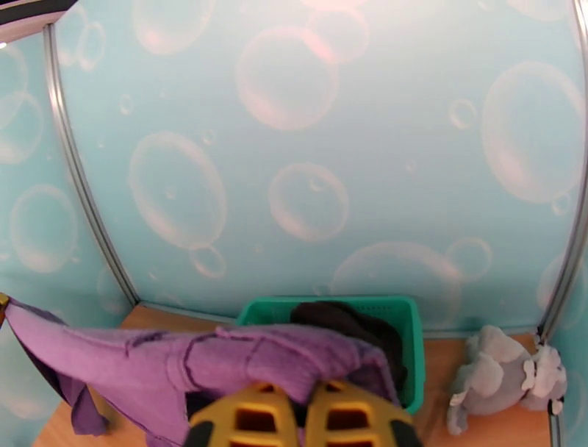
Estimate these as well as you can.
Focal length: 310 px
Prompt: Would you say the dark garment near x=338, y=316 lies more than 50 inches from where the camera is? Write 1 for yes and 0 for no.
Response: 0

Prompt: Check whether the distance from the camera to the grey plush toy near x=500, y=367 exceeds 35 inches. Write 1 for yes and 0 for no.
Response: 0

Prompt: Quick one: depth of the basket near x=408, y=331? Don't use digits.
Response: Twenty-one inches.

